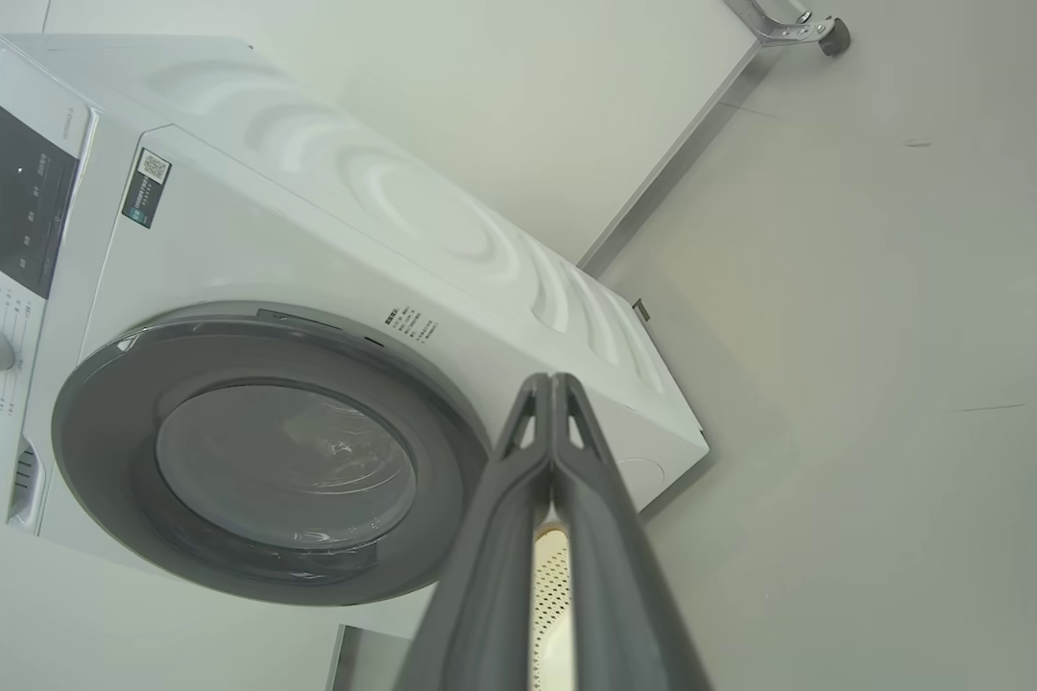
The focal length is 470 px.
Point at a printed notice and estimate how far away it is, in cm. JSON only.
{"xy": [407, 320], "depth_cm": 47.0}
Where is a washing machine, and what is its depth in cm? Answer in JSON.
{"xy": [258, 320], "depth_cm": 43.4}
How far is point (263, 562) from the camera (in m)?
0.643
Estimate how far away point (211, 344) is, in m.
0.429
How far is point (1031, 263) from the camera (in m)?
0.432
